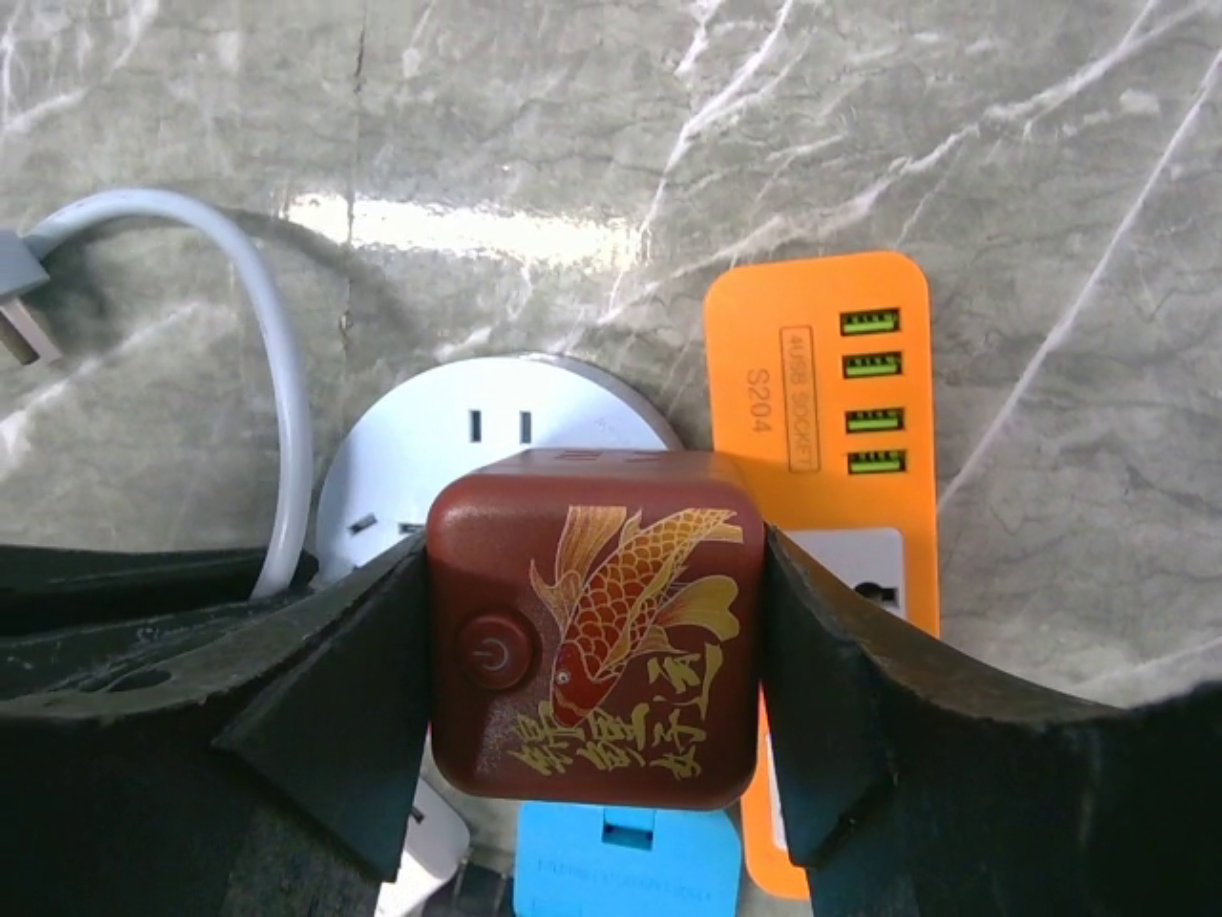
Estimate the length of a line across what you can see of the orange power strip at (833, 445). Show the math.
Actual size ≈ 4.7 cm
Edge pixels: (717, 449), (932, 442)
Size in pixels = √((932 − 717)² + (449 − 442)²) = 215 px
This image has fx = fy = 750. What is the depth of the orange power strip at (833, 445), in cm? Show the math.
Distance = focal length × actual size ÷ size in pixels = 750 × 4.7 ÷ 215 = 16.4 cm
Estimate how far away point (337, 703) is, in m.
0.094
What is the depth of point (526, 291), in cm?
20.6
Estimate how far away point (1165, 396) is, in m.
0.186
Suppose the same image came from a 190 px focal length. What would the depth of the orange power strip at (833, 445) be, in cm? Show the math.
Distance = focal length × actual size ÷ size in pixels = 190 × 4.7 ÷ 215 = 4.2 cm
